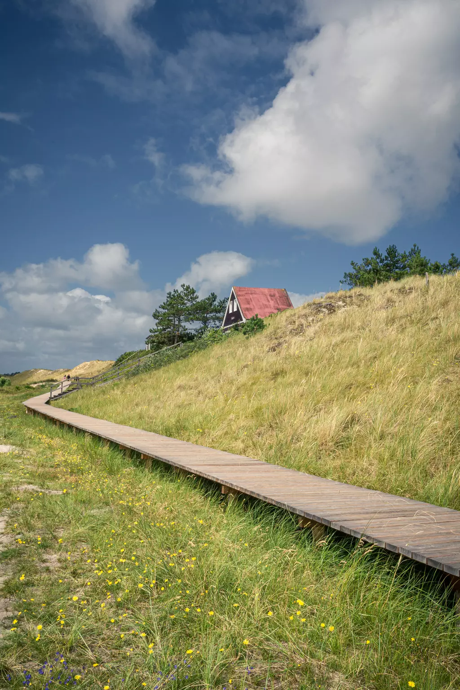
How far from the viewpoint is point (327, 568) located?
3133 mm

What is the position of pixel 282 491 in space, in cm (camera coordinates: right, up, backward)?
(48, -135, -403)

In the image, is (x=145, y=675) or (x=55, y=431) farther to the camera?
(x=55, y=431)

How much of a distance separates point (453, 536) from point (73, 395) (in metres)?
22.3

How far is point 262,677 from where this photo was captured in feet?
7.31

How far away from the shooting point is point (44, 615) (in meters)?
2.77

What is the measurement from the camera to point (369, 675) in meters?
2.21

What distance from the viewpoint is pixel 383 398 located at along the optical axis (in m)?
6.79

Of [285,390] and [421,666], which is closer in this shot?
[421,666]

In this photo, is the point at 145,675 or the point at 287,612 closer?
the point at 145,675

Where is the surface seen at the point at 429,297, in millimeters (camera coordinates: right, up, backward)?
(5622, 1337, -12289)

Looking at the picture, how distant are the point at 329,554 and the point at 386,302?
1202cm

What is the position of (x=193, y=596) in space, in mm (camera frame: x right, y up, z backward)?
(-240, -1652, -2857)

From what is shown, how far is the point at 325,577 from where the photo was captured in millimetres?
2990

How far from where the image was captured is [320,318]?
609 inches

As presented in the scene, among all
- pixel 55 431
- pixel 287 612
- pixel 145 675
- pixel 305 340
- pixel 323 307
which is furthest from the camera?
pixel 323 307

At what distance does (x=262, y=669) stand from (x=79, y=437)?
7.52 m

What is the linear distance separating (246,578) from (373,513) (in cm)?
120

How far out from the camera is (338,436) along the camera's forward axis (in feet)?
19.9

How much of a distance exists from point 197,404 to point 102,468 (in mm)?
3765

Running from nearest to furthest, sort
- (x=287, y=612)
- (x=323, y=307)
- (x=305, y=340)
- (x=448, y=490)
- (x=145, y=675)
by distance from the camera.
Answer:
1. (x=145, y=675)
2. (x=287, y=612)
3. (x=448, y=490)
4. (x=305, y=340)
5. (x=323, y=307)

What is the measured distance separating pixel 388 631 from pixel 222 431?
5.40 m

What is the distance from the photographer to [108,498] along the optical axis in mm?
5125
